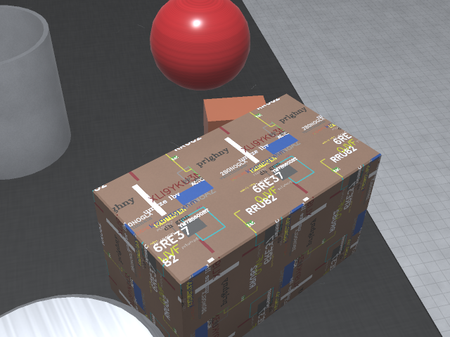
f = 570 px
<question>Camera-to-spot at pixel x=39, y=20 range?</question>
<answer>Approx. 37.2 cm.</answer>
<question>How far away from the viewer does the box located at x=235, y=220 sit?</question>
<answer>Approx. 25.3 cm.</answer>
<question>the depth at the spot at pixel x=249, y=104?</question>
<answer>Approx. 40.2 cm.</answer>
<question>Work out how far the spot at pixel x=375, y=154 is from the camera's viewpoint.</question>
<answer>Approx. 28.8 cm.</answer>
